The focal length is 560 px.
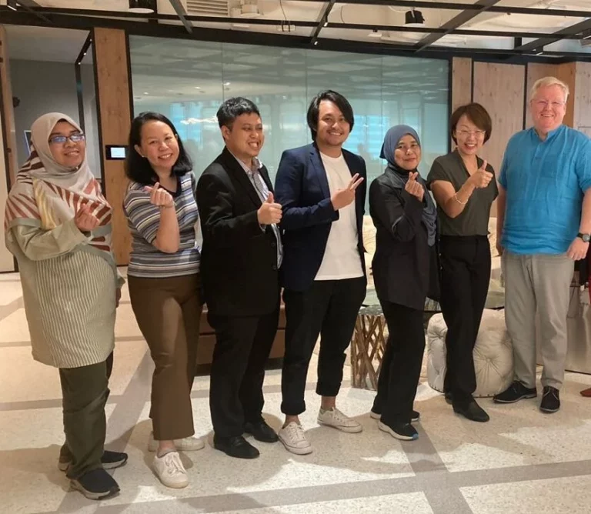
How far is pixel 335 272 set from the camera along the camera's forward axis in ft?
7.57

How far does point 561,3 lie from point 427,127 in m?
2.83

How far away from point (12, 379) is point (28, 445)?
95cm

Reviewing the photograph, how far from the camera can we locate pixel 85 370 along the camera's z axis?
6.54ft

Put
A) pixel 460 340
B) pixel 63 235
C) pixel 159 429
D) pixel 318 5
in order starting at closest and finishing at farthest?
pixel 63 235, pixel 159 429, pixel 460 340, pixel 318 5

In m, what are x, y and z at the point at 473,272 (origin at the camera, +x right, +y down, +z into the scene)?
(0.82, 0.07, 2.59)

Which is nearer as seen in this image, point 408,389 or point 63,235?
point 63,235

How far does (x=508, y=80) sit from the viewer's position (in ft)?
28.5

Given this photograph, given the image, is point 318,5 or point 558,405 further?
point 318,5

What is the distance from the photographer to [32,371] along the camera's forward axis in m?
3.44

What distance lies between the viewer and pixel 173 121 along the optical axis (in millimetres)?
7082

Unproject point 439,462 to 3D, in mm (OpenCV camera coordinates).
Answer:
(592, 841, 2295)

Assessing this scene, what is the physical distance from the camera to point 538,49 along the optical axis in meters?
8.14

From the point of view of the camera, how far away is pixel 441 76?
8.36 meters

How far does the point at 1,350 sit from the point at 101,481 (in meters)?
2.25

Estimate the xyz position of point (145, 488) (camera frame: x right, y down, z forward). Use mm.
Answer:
(-569, 881, 2125)

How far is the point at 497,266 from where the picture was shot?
470cm

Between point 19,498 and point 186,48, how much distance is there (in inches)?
239

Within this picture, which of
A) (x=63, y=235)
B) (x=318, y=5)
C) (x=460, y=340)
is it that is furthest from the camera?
(x=318, y=5)

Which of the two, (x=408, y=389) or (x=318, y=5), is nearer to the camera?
(x=408, y=389)

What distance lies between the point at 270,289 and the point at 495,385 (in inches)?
56.0

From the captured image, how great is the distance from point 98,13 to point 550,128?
17.7 feet

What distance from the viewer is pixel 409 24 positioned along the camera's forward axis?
659cm
